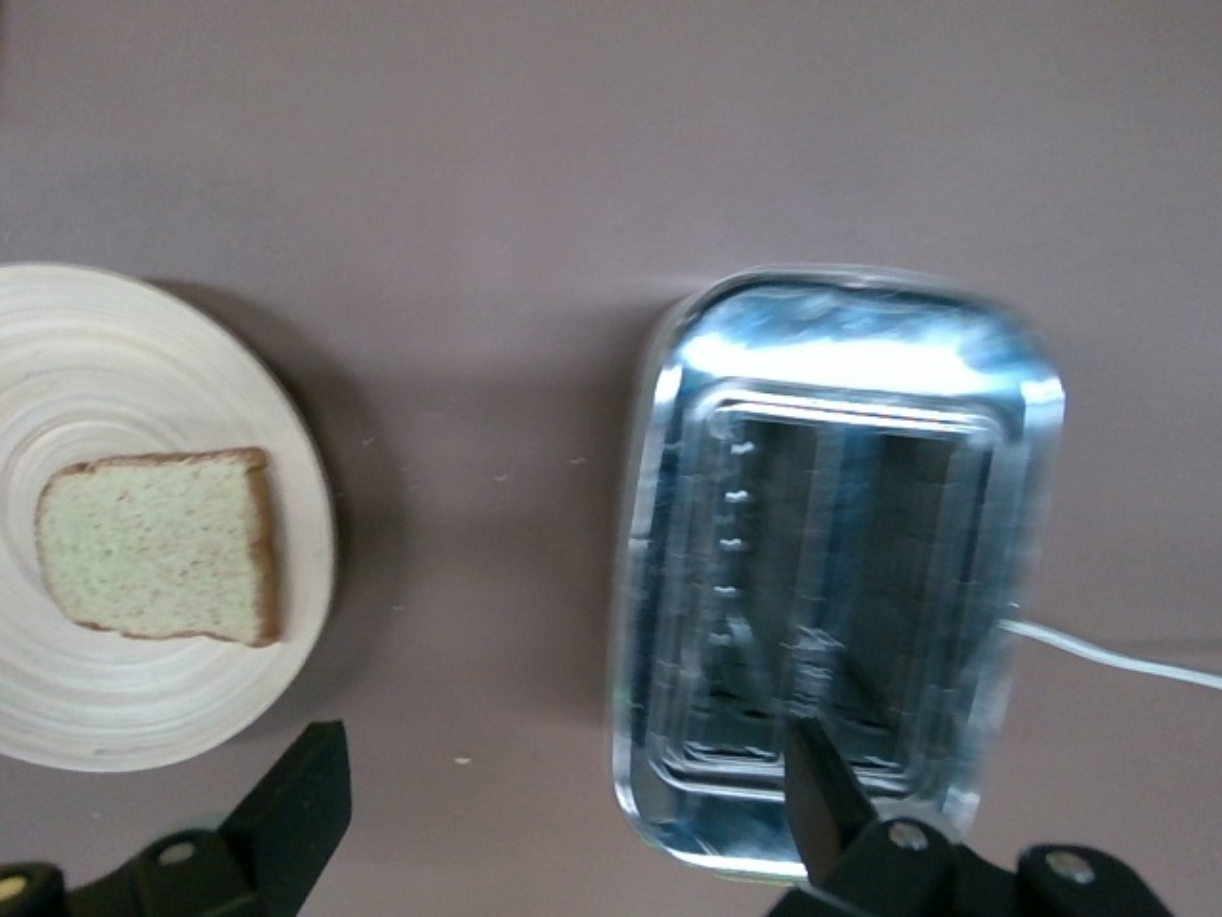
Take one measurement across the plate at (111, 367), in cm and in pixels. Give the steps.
True span ≈ 28.6 cm
Edges: (168, 295), (168, 763)
Span in the image = 763 - 295 = 468 px
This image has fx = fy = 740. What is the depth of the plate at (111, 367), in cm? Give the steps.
Depth = focal length · true span / span in the image = 740 · 28.6 / 468 = 45.2 cm
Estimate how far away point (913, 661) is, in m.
0.32
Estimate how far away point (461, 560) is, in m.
0.47
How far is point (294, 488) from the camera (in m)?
0.43
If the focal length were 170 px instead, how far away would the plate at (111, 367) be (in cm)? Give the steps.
Depth = focal length · true span / span in the image = 170 · 28.6 / 468 = 10.4 cm
